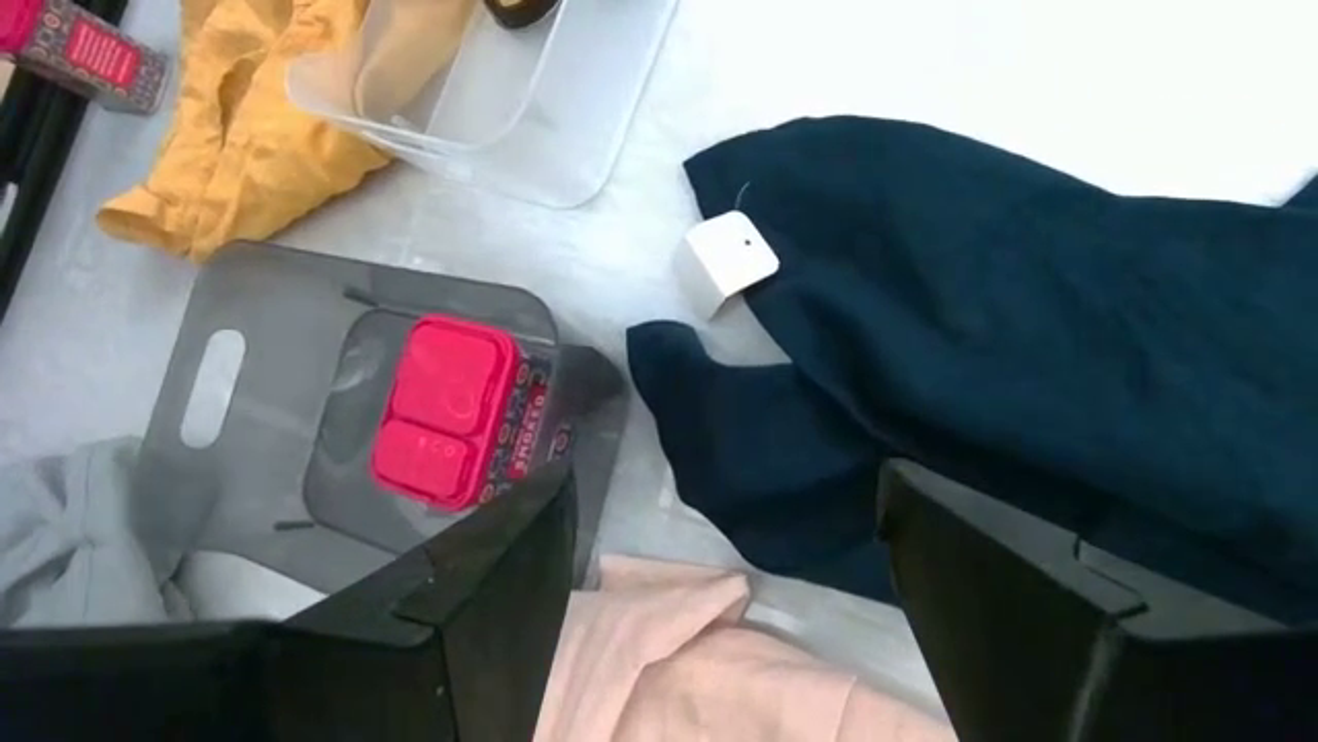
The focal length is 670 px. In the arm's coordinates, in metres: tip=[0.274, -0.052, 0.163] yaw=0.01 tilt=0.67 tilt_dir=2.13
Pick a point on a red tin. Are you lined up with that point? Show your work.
Red tin: pixel (445, 409)
Where the gripper would land if it went straight down: (857, 499)
Gap right in the picture ~ -0.131 m
Gap up in the picture ~ 0.030 m
Picture right, in the arm's axes = (cos(yaw), sin(yaw)) = (cos(0.01), sin(0.01)) = (1.000, 0.010)
Picture up, in the arm's axes = (-sin(yaw), cos(yaw)) = (-0.010, 1.000)
Move = gap right * picture right + gap up * picture up = -0.131 * (1.000, 0.010) + 0.030 * (-0.010, 1.000) = (-0.131, 0.029) m
Target = tip + move = (0.274, -0.052) + (-0.131, 0.029) = (0.143, -0.023) m
Length of the move = sqrt((-0.131)**2 + 0.029**2) = 0.134 m
Lined up (within 0.02 m)? 0.134 >= 0.02, so no
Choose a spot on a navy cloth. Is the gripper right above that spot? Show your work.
Navy cloth: pixel (989, 328)
Where the gripper would land if it went straight down: (857, 499)
Gap right in the picture ~ 0.052 m
Gap up in the picture ~ 0.063 m
Picture right, in the arm's axes = (cos(yaw), sin(yaw)) = (cos(0.01), sin(0.01)) = (1.000, 0.010)
Picture up, in the arm's axes = (-sin(yaw), cos(yaw)) = (-0.010, 1.000)
Move = gap right * picture right + gap up * picture up = 0.052 * (1.000, 0.010) + 0.063 * (-0.010, 1.000) = (0.051, 0.064) m
Target = tip + move = (0.274, -0.052) + (0.051, 0.064) = (0.325, 0.012) m
Length of the move = sqrt(0.051**2 + 0.064**2) = 0.082 m
Lined up (within 0.02 m)? 0.082 >= 0.02, so no
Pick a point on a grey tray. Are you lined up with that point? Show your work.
Grey tray: pixel (246, 353)
Where the gripper would land if it went straight down: (857, 499)
Gap right in the picture ~ -0.282 m
Gap up in the picture ~ 0.070 m
Picture right, in the arm's axes = (cos(yaw), sin(yaw)) = (cos(0.01), sin(0.01)) = (1.000, 0.010)
Picture up, in the arm's axes = (-sin(yaw), cos(yaw)) = (-0.010, 1.000)
Move = gap right * picture right + gap up * picture up = -0.282 * (1.000, 0.010) + 0.070 * (-0.010, 1.000) = (-0.283, 0.067) m
Target = tip + move = (0.274, -0.052) + (-0.283, 0.067) = (-0.009, 0.015) m
Length of the move = sqrt((-0.283)**2 + 0.067**2) = 0.291 m
Lined up (within 0.02 m)? 0.291 >= 0.02, so no
